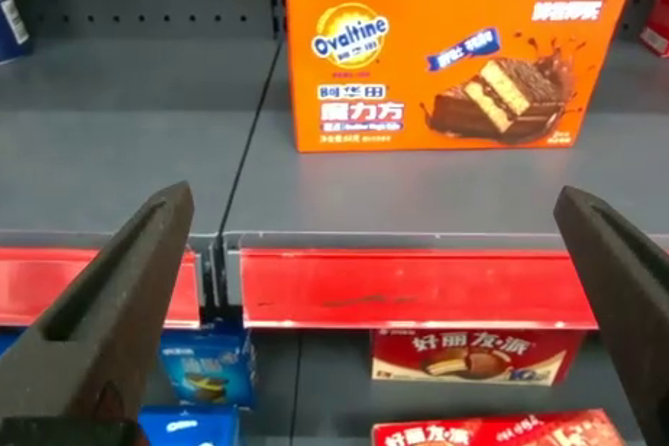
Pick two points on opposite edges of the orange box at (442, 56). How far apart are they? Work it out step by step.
Actual size ≈ 17.5 cm
Opposite edges: (290, 58), (604, 55)
Apparent size = √((604 − 290)² + (58 − 55)²) = 314 px
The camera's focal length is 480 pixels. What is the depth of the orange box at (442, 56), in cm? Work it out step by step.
Distance from the camera = focal length × actual size ÷ apparent size = 480 × 17.5 ÷ 314 = 26.8 cm
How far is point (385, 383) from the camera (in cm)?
63.1
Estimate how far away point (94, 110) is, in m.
0.342
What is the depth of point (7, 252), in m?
0.245
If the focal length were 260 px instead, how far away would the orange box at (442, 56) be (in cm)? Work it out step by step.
Distance from the camera = focal length × actual size ÷ apparent size = 260 × 17.5 ÷ 314 = 14.5 cm
